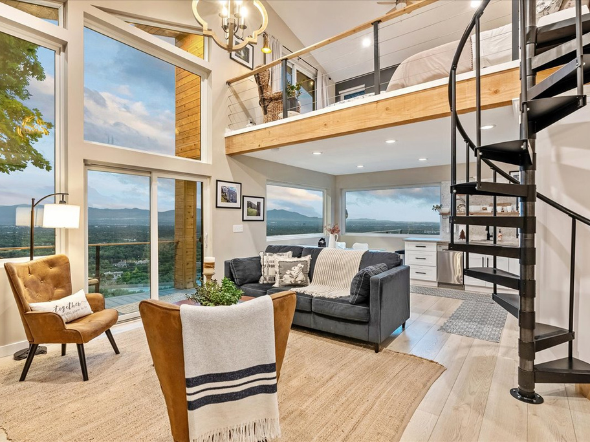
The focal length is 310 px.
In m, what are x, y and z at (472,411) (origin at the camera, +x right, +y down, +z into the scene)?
(1.14, 1.22, 1.96)

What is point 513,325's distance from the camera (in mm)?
3546

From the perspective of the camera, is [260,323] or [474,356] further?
[474,356]

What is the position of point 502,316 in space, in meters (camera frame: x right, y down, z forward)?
(2.62, 1.21, 3.87)

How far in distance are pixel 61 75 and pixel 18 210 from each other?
1.50 metres

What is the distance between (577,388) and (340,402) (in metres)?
1.69

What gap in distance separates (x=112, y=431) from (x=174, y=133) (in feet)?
12.3

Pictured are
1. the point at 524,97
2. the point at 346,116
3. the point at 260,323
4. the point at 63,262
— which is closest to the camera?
the point at 260,323

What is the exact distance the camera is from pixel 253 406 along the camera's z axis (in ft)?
5.00

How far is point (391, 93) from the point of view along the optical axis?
329 centimetres

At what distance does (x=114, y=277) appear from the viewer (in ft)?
12.3

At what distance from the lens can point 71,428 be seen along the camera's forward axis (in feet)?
6.02

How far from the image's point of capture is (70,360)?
2731 mm

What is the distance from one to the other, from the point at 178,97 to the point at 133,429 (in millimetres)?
4167

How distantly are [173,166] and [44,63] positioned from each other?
5.42 ft

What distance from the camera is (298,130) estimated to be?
4039 mm

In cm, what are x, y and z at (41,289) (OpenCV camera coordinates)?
(-218, 59, 264)

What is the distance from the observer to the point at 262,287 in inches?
148

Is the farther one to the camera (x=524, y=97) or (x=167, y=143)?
(x=167, y=143)

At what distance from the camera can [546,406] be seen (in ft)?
6.58

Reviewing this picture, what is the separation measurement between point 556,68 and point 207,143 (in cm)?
415

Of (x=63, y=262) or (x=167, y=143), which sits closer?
(x=63, y=262)

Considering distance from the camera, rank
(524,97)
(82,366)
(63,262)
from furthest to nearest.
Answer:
(63,262) → (82,366) → (524,97)
